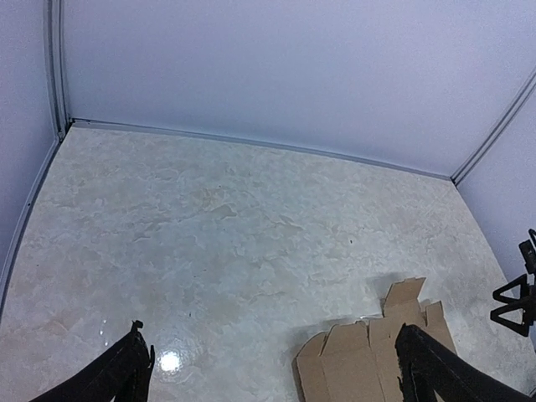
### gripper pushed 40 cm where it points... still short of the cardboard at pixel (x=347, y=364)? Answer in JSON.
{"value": false}

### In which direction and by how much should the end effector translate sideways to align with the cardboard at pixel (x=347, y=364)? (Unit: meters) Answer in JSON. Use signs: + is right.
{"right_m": 0.114}

